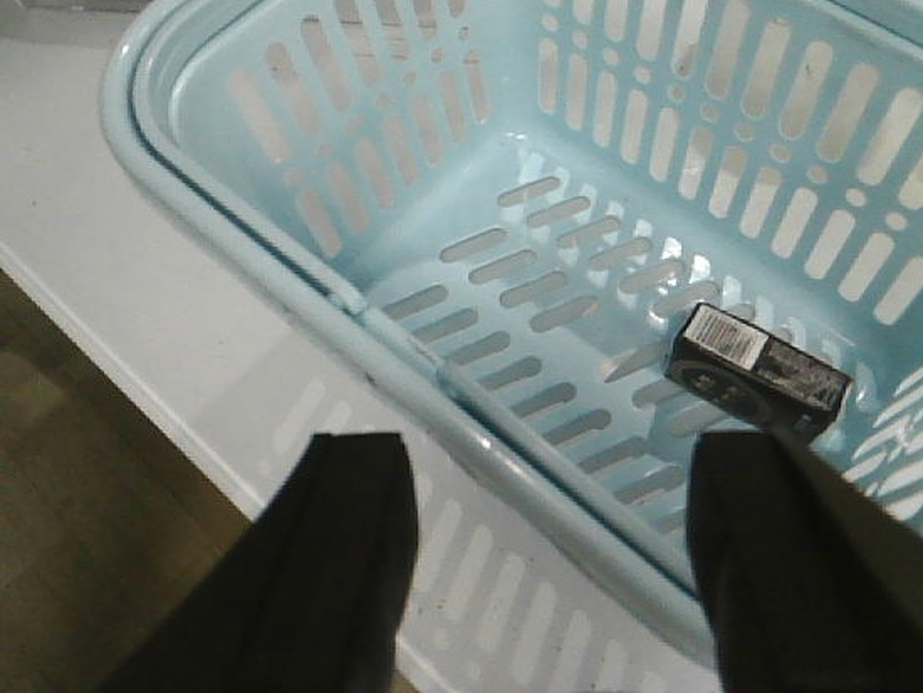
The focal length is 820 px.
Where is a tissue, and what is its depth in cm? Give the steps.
Pixel: (757, 373)
Opposite edges: (677, 334), (835, 419)
Apparent size = √((835 - 677)² + (419 - 334)²) = 179 px
True size ≈ 7.3 cm
Distance = focal length · true size / apparent size = 820 · 7.3 / 179 = 33.4 cm
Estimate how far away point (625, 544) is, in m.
0.201
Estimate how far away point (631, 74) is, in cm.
40.0
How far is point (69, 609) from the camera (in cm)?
114.1
